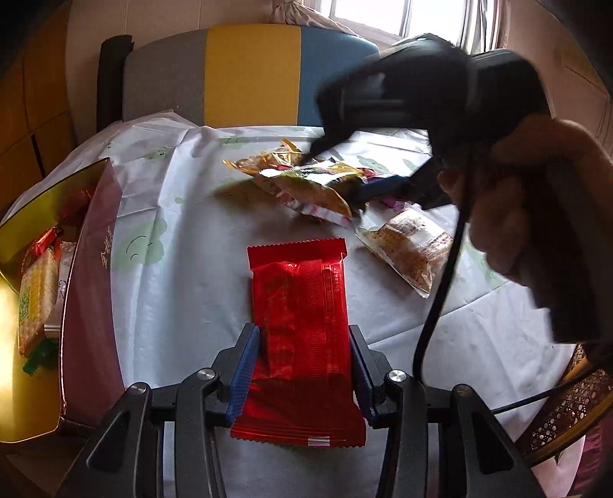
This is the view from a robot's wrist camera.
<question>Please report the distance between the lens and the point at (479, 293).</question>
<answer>The depth is 0.170 metres.</answer>
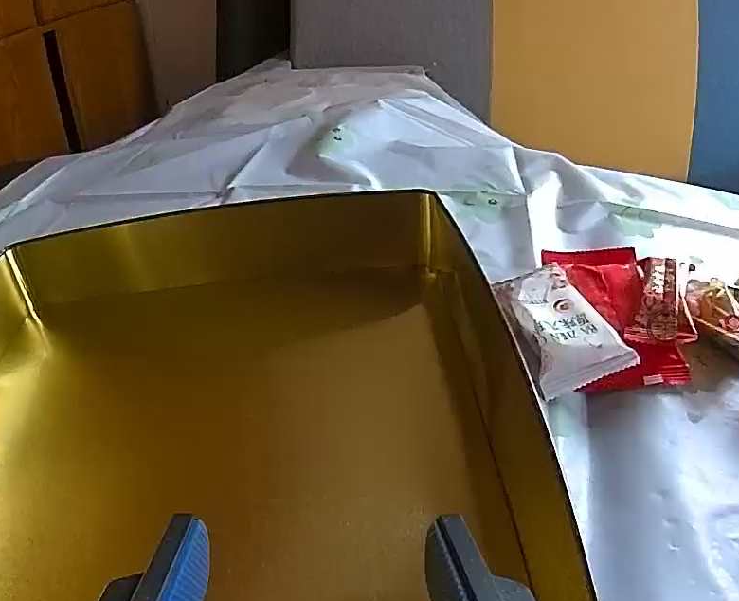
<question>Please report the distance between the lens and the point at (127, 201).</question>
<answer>The depth is 0.477 metres.</answer>
